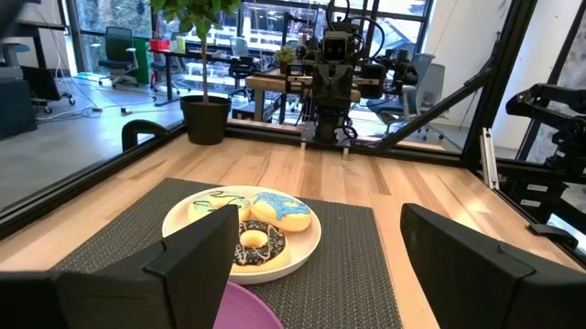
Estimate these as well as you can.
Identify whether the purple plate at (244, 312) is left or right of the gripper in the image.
Left, no doubt.
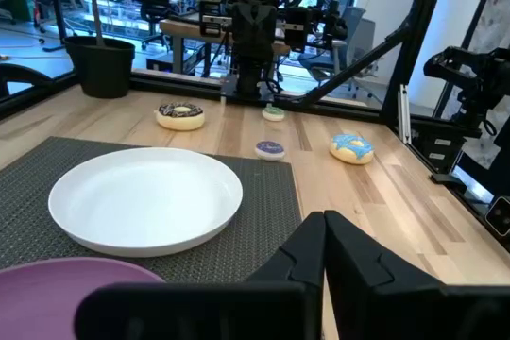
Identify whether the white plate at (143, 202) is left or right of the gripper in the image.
Left, no doubt.
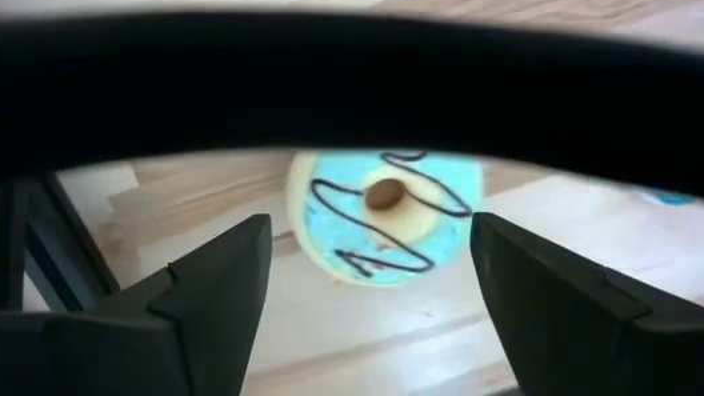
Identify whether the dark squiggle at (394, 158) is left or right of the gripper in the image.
Right, no doubt.
